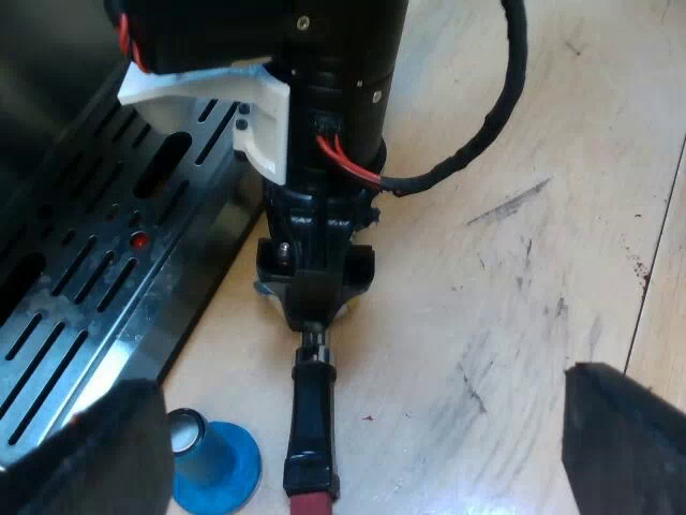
Between the spot at <146, 442> and the blue tamper at <214, 467>, the distance is 23.1 cm.
As the crow flies, the spot at <227, 61> to the spot at <143, 196> is 19.3 cm.
The camera is separated from the blue tamper at <214, 467> by 32.3 cm.
The spot at <437, 298> has a depth from the camera of 40.1 cm.
The spot at <227, 61> has a depth from the camera of 22.9 cm.
Depth comparison of the spot at <632, 158> and the spot at <146, 442>: the farther is the spot at <632, 158>.
